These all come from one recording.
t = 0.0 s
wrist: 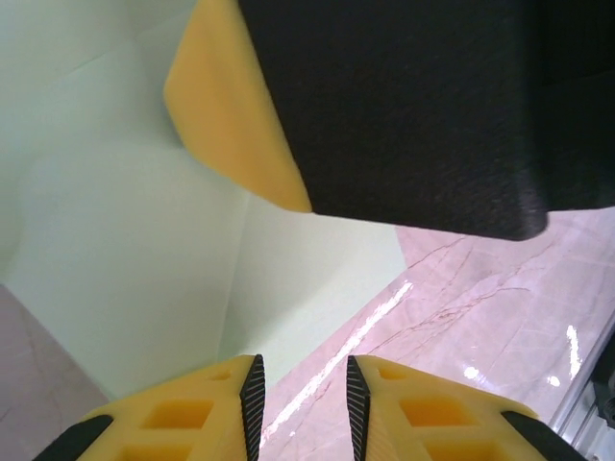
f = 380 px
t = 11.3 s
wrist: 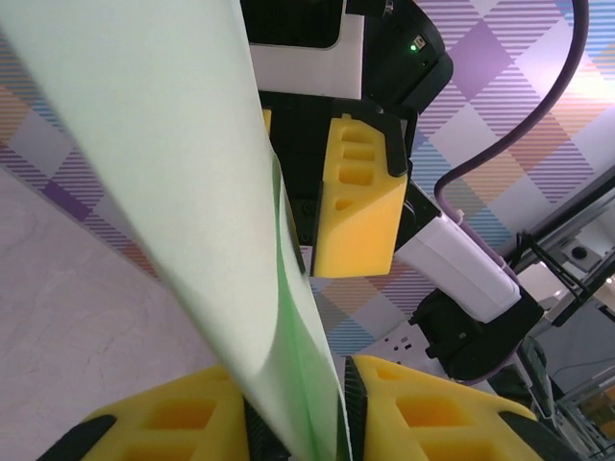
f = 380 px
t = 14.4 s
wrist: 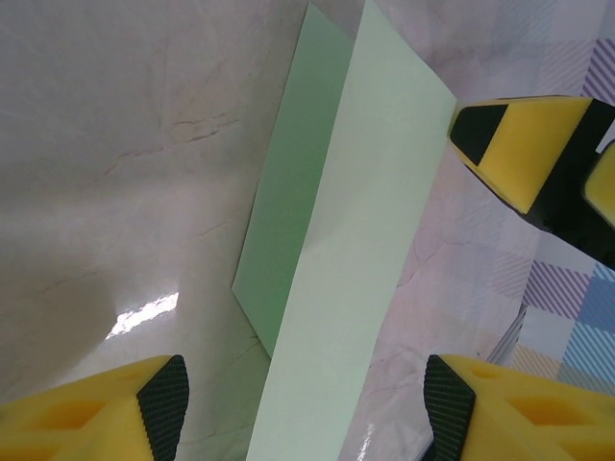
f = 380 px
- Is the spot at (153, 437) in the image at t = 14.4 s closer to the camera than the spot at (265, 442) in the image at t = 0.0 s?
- Yes
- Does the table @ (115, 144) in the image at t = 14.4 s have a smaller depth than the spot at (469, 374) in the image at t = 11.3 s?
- Yes
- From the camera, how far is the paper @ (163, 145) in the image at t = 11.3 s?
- 4.5 cm
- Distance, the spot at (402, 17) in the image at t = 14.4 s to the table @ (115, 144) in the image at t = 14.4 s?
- 12.9 cm
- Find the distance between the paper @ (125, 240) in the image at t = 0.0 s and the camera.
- 8.2 cm
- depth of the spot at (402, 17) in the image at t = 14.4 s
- 15.5 cm
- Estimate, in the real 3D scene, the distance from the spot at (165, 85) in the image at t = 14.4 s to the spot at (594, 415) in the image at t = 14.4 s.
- 10.8 cm
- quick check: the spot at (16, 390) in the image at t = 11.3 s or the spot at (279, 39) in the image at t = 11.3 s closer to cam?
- The spot at (279, 39) in the image at t = 11.3 s
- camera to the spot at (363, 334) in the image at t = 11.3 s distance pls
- 83.2 cm
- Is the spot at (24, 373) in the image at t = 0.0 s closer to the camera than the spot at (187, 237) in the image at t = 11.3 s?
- No
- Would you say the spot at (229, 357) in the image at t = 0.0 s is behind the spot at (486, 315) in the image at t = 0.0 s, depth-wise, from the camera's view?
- No
